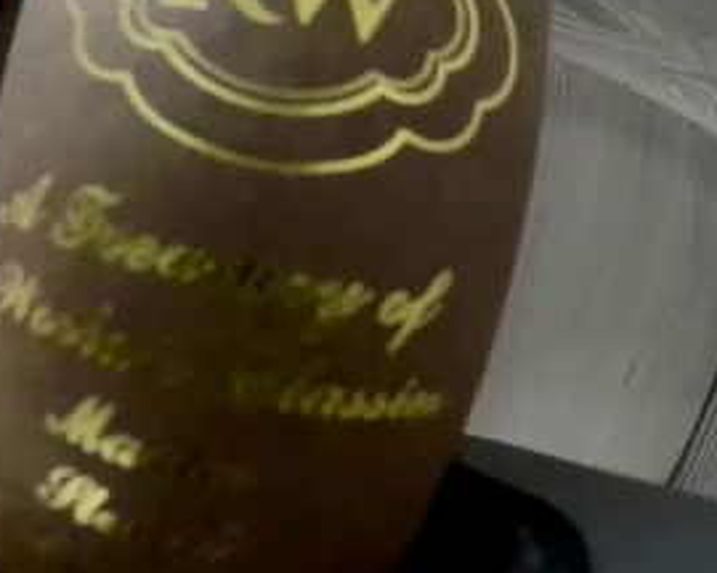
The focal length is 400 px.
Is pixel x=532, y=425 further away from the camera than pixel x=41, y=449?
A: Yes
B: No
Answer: A: Yes
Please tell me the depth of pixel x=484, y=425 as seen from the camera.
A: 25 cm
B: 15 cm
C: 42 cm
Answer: A: 25 cm
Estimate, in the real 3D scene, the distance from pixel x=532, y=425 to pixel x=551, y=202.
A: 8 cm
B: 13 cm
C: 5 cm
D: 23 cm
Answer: B: 13 cm
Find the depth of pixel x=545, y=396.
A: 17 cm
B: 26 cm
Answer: B: 26 cm
